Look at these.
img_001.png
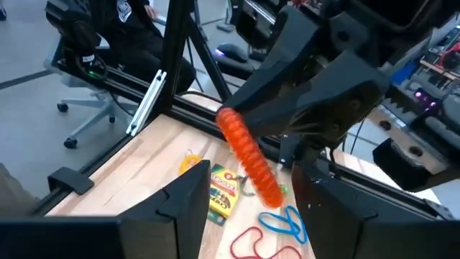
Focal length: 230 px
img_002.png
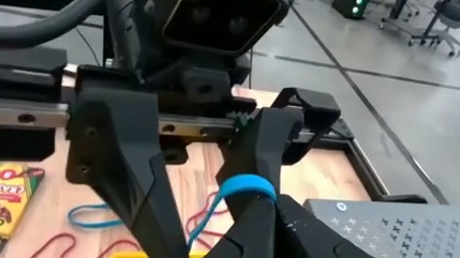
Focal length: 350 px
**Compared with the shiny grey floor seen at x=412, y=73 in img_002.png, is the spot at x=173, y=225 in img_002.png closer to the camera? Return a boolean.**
true

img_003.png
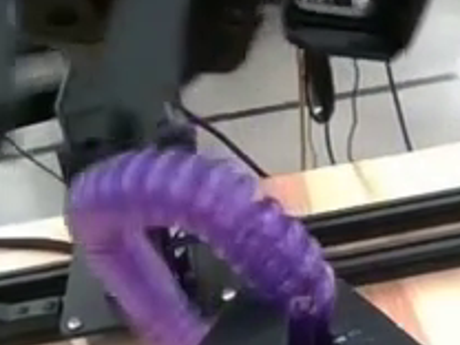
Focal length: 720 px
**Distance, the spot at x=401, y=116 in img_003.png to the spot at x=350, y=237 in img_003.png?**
Around 2.260 m.

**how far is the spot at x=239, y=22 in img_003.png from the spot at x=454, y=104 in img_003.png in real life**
The distance is about 2.737 m.

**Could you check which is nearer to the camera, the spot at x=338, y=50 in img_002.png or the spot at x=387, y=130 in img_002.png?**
The spot at x=387, y=130 in img_002.png.

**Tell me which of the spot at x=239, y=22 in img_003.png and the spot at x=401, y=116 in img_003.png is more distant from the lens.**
It would be the spot at x=401, y=116 in img_003.png.

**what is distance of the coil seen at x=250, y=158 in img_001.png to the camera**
That's 0.102 m.

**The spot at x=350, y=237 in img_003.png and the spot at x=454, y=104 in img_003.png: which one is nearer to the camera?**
the spot at x=350, y=237 in img_003.png

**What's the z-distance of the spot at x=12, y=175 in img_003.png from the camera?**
Depth: 2.640 m.

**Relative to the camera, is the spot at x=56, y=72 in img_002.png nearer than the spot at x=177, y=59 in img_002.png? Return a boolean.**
true

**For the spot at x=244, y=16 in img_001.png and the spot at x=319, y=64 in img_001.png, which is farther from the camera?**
My answer is the spot at x=244, y=16 in img_001.png.

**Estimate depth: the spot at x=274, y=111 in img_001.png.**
I'd say 0.121 m.

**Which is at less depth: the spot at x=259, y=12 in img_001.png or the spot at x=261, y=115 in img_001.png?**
The spot at x=261, y=115 in img_001.png sits closer.

